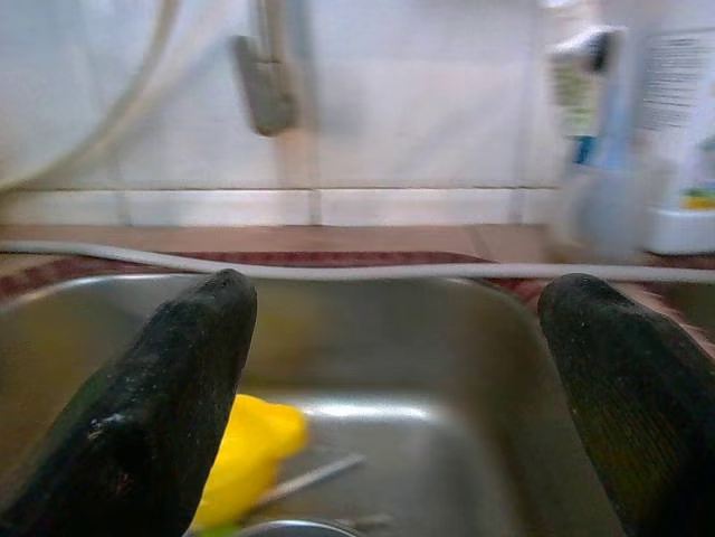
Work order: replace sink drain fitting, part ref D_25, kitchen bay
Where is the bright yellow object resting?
in the metal sink

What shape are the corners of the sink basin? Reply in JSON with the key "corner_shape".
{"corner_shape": "rounded"}

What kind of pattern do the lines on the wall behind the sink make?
Straight lines divide the wall into pale rectangular tiles.

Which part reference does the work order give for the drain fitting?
D_25

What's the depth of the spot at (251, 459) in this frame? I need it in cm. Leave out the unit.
31.5

